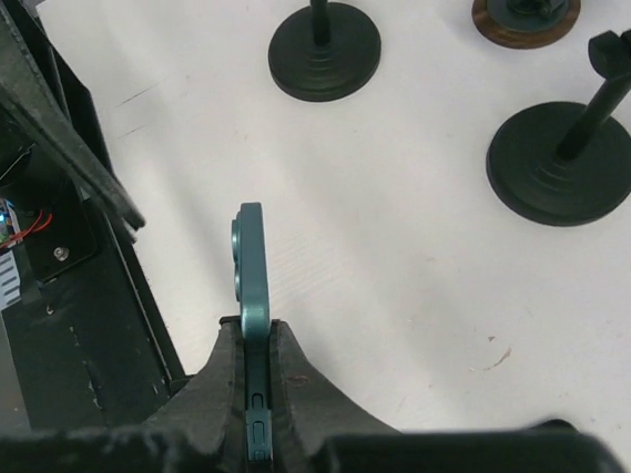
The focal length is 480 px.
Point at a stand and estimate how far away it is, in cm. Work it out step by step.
Pixel: (326, 39)
Edge pixels: (268, 50), (379, 50)
Span in the image = 379 − 268 = 111 px
Physical span ≈ 11.1 cm
Depth = focal length × physical span ÷ span in the image = 480 × 11.1 ÷ 111 = 48.0 cm
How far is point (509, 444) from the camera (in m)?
0.033
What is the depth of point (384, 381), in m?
0.378
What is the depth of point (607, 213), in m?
0.378
